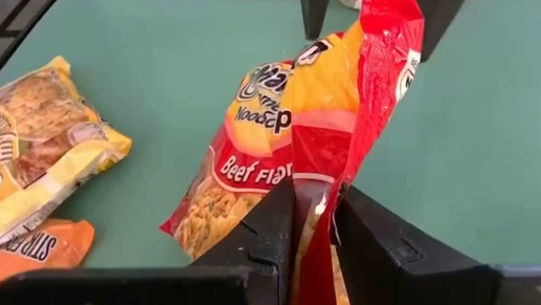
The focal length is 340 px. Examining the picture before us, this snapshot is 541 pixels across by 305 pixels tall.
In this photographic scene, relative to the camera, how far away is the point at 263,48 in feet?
0.880

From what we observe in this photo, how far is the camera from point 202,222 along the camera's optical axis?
0.128 metres

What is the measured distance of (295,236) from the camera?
0.091 meters

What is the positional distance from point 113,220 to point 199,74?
4.76 inches

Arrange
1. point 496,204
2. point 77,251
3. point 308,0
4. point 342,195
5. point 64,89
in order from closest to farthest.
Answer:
point 342,195, point 308,0, point 496,204, point 77,251, point 64,89

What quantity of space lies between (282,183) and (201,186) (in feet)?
0.157

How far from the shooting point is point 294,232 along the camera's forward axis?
91 millimetres

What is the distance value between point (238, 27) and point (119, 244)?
7.41 inches

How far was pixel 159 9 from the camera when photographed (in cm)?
32.1

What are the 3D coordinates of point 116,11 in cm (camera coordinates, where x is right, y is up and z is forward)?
(-14.8, 13.6, 33.3)

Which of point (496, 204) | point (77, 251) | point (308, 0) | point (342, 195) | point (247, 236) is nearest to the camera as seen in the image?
point (247, 236)

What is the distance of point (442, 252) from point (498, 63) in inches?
8.35

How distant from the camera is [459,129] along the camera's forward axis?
201 mm

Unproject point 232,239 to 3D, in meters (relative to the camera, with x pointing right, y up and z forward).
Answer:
(-0.007, -0.017, 0.069)

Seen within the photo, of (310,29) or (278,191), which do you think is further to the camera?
(310,29)

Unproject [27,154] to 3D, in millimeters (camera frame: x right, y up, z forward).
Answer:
(-139, -1, 203)

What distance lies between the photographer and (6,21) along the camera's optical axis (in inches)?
73.11

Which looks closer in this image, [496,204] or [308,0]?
[308,0]

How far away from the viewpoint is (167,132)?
0.244 m

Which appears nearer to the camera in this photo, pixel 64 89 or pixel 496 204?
pixel 496 204

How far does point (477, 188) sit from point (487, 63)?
95 mm

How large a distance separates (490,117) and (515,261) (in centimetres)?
8.6

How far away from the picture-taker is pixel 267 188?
11.4 centimetres
